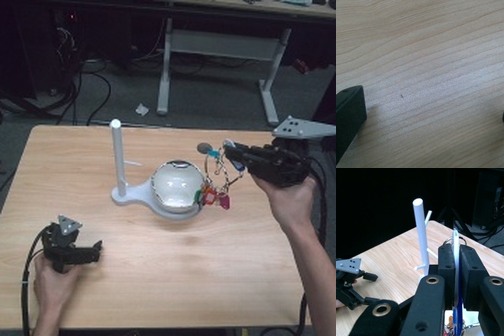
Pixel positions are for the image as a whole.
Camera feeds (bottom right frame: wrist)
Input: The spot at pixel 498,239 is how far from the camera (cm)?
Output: 157 cm
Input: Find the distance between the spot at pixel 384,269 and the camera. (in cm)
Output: 55 cm
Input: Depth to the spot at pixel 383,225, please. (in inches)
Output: 47 in
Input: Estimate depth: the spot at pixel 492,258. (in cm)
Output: 51 cm
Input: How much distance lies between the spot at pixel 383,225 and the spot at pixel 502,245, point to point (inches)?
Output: 47 in
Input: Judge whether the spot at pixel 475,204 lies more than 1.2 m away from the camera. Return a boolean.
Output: true
